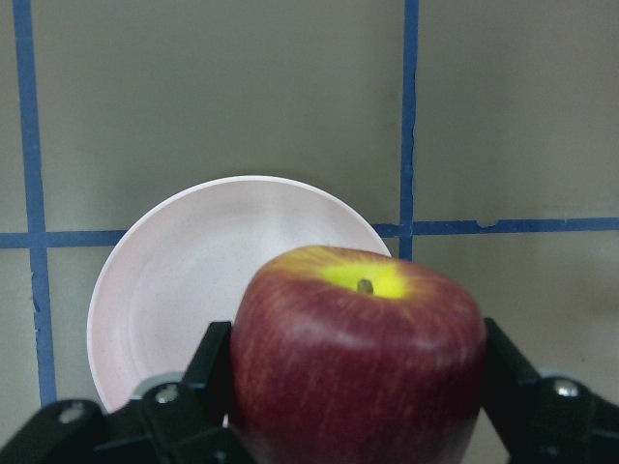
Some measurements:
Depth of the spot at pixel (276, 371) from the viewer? About 4.2 inches
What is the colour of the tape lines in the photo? Blue
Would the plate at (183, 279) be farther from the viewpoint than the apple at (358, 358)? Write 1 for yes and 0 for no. 1
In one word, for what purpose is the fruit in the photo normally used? Eating
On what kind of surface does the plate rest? A flat grey surface marked with tape
